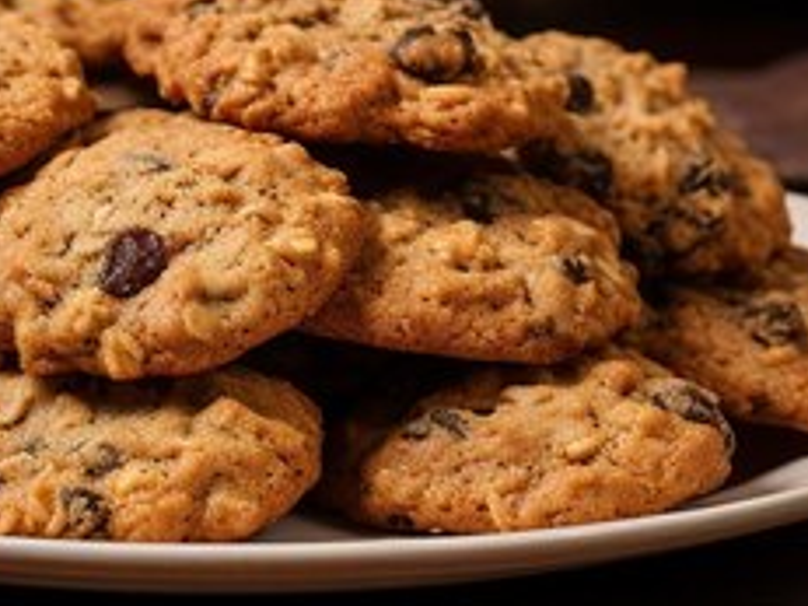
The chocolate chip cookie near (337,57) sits 27 inches from the camera.
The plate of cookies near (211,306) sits 25 inches from the camera.
